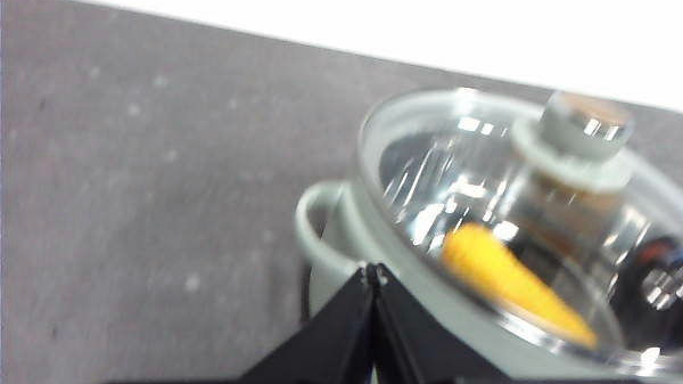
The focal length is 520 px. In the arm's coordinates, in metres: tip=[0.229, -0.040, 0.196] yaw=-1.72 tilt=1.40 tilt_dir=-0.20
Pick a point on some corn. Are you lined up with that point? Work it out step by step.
Corn: at (512, 282)
Where the gripper would land if lowered vertically: below the picture
Error right in the picture ≈ 0.117 m
Error up in the picture ≈ 0.139 m
Picture right, in the arm's axes = (cos(yaw), sin(yaw)) = (cos(-1.72), sin(-1.72)) = (-0.149, -0.989)
Picture up, in the arm's axes = (-sin(yaw), cos(yaw)) = (0.989, -0.149)
Move = error right × picture right + error up × picture up = 0.117 × (-0.149, -0.989) + 0.139 × (0.989, -0.149) = (0.120, -0.136) m
Goal = tip + move = (0.229, -0.040) + (0.120, -0.136) = (0.349, -0.176) m
Distance to move = √(0.120² + (-0.136)²) = 0.181 m
Lined up (within 0.02 m)? 0.181 ≥ 0.02, so no
